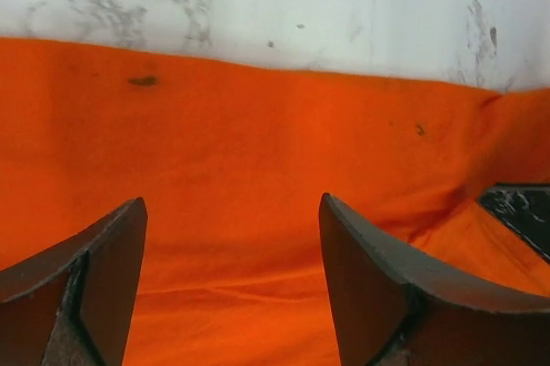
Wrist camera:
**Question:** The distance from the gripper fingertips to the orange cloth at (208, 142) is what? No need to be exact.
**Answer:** 9 centimetres

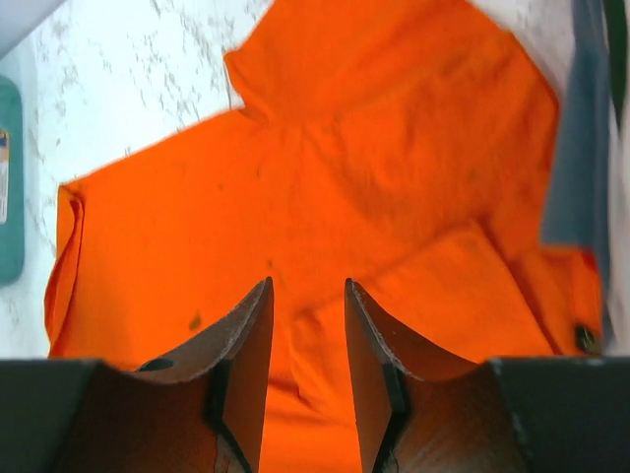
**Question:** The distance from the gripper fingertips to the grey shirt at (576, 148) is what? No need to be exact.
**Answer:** 11 centimetres

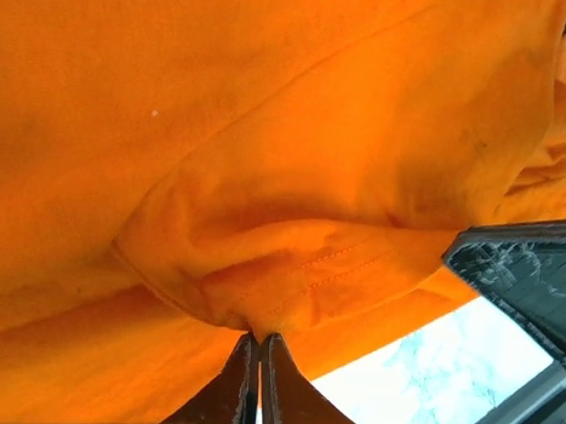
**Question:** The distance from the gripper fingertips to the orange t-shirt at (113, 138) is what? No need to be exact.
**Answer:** 7 centimetres

